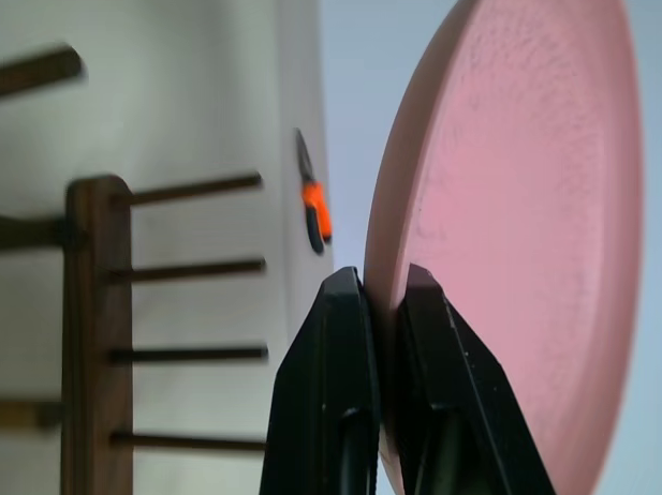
Given point (x=85, y=224) and point (x=410, y=185), return the one closer to the camera.
Point (x=410, y=185).

Given point (x=607, y=241) and point (x=402, y=224), return the one closer to the camera.
Point (x=402, y=224).

Given point (x=396, y=480) and point (x=605, y=156), return the one closer to the camera.
Point (x=396, y=480).

